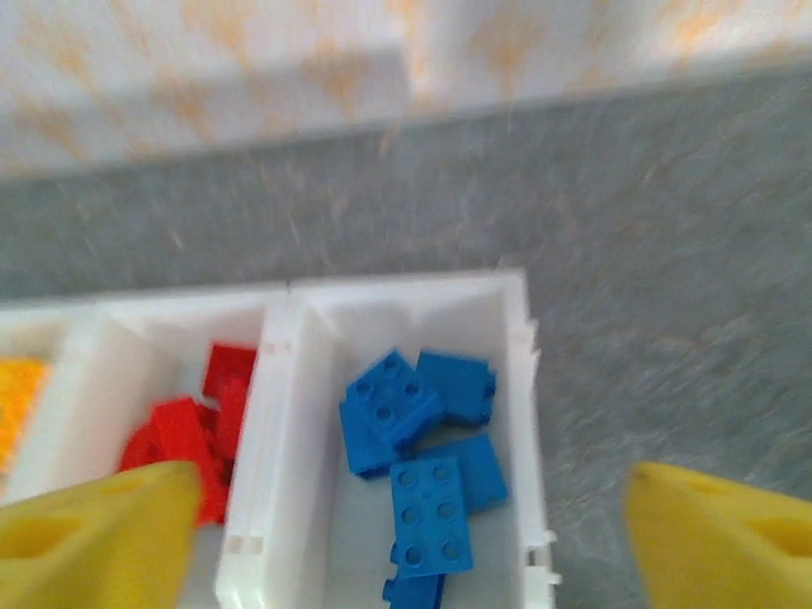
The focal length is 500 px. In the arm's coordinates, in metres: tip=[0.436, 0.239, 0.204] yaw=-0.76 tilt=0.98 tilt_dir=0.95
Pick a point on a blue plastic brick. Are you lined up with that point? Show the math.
Blue plastic brick: pixel (433, 538)
Where the gripper would land if lowered vertically: (486, 545)
Offset right in the picture ≈ -0.020 m
Offset up in the picture ≈ 0.001 m
Picture right, in the arm's axes = (cos(yaw), sin(yaw)) = (cos(-0.76), sin(-0.76)) = (0.725, -0.689)
Picture up, in the arm's axes = (-sin(yaw), cos(yaw)) = (0.689, 0.725)
Move = offset right × picture right + offset up × picture up = -0.020 × (0.725, -0.689) + 0.001 × (0.689, 0.725) = (-0.014, 0.015) m
New position = tip + move = (0.436, 0.239) + (-0.014, 0.015) = (0.422, 0.254) m
Distance to move = √((-0.014)² + 0.015²) = 0.021 m
Lined up (within 0.02 m)? 0.021 ≥ 0.02, so no
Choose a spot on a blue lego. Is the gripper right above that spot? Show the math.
Blue lego: pixel (484, 482)
Where the gripper would land if lowered vertically: (486, 545)
Offset right in the picture ≈ 0.003 m
Offset up in the picture ≈ 0.026 m
Picture right, in the arm's axes = (cos(yaw), sin(yaw)) = (cos(-0.76), sin(-0.76)) = (0.725, -0.689)
Picture up, in the arm's axes = (-sin(yaw), cos(yaw)) = (0.689, 0.725)
Move = offset right × picture right + offset up × picture up = 0.003 × (0.725, -0.689) + 0.026 × (0.689, 0.725) = (0.020, 0.017) m
New position = tip + move = (0.436, 0.239) + (0.020, 0.017) = (0.456, 0.256) m
Distance to move = √(0.020² + 0.017²) = 0.026 m
Lined up (within 0.02 m)? 0.026 ≥ 0.02, so no
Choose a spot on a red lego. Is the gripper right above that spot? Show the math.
Red lego: pixel (230, 360)
Where the gripper would land if lowered vertically: (486, 545)
Offset right in the picture ≈ -0.145 m
Offset up in the picture ≈ 0.101 m
Picture right, in the arm's axes = (cos(yaw), sin(yaw)) = (cos(-0.76), sin(-0.76)) = (0.725, -0.689)
Picture up, in the arm's axes = (-sin(yaw), cos(yaw)) = (0.689, 0.725)
Move = offset right × picture right + offset up × picture up = -0.145 × (0.725, -0.689) + 0.101 × (0.689, 0.725) = (-0.036, 0.173) m
New position = tip + move = (0.436, 0.239) + (-0.036, 0.173) = (0.400, 0.412) m
Distance to move = √((-0.036)² + 0.173²) = 0.177 m
Lined up (within 0.02 m)? 0.177 ≥ 0.02, so no
